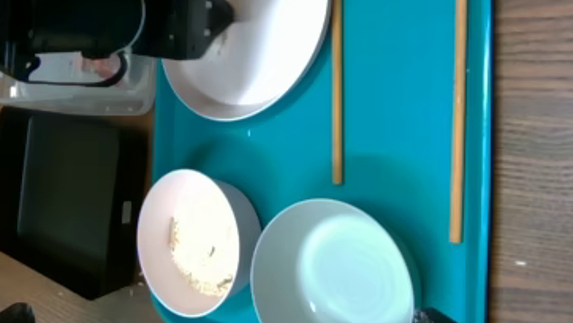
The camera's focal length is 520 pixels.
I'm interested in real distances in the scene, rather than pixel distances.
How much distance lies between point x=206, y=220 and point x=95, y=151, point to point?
20.0 centimeters.
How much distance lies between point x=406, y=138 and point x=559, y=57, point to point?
10.1 centimeters.
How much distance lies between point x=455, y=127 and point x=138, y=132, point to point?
32.2 centimeters.
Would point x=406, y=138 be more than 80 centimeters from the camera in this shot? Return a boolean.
False
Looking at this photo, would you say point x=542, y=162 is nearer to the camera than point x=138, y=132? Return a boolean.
True
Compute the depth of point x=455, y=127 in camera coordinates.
34.5 centimeters.
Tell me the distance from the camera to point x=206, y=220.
45.1 centimeters.
